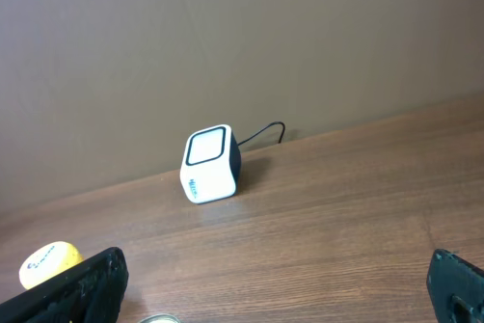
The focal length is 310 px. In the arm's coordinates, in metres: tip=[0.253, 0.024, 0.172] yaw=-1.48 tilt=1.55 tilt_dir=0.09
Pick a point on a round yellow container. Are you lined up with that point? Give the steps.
Round yellow container: pixel (56, 256)
Going straight down, the gripper lands: below the picture
Gap right in the picture ~ -0.285 m
Gap up in the picture ~ 0.182 m
Picture right, in the arm's axes = (cos(yaw), sin(yaw)) = (cos(-1.48), sin(-1.48)) = (0.091, -0.996)
Picture up, in the arm's axes = (-sin(yaw), cos(yaw)) = (0.996, 0.091)
Move = gap right * picture right + gap up * picture up = -0.285 * (0.091, -0.996) + 0.182 * (0.996, 0.091) = (0.155, 0.300) m
New position = tip + move = (0.253, 0.024) + (0.155, 0.300) = (0.408, 0.324) m
Distance to move = sqrt(0.155**2 + 0.300**2) = 0.338 m
Lined up (within 0.02 m)? 0.338 >= 0.02, so no
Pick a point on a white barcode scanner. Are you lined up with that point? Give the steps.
White barcode scanner: pixel (213, 159)
Going straight down, the gripper lands: below the picture
Gap right in the picture ~ -0.151 m
Gap up in the picture ~ 0.383 m
Picture right, in the arm's axes = (cos(yaw), sin(yaw)) = (cos(-1.48), sin(-1.48)) = (0.091, -0.996)
Picture up, in the arm's axes = (-sin(yaw), cos(yaw)) = (0.996, 0.091)
Move = gap right * picture right + gap up * picture up = -0.151 * (0.091, -0.996) + 0.383 * (0.996, 0.091) = (0.368, 0.185) m
New position = tip + move = (0.253, 0.024) + (0.368, 0.185) = (0.621, 0.209) m
Distance to move = sqrt(0.368**2 + 0.185**2) = 0.412 m
Lined up (within 0.02 m)? 0.412 >= 0.02, so no
